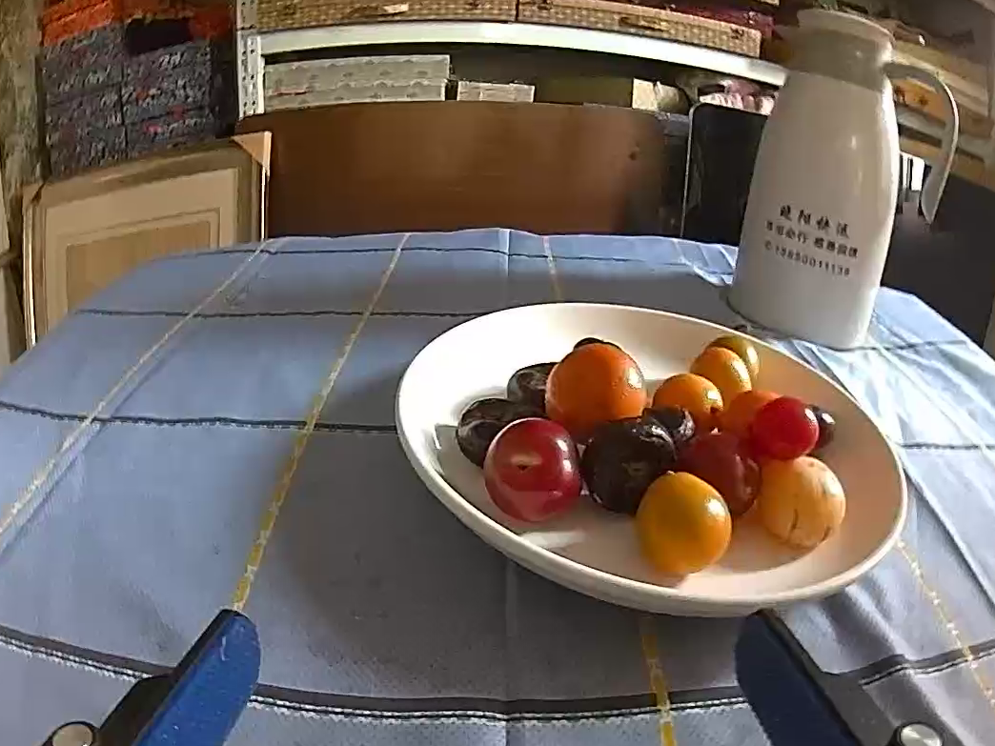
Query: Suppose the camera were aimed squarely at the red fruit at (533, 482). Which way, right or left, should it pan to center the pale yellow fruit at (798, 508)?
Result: right
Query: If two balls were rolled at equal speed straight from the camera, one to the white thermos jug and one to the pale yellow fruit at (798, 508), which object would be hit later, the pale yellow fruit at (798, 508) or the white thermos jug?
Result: the white thermos jug
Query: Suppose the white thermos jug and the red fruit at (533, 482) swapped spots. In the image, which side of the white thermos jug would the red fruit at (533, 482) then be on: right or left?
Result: right
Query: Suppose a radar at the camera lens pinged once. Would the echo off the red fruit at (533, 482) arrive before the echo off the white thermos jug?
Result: yes
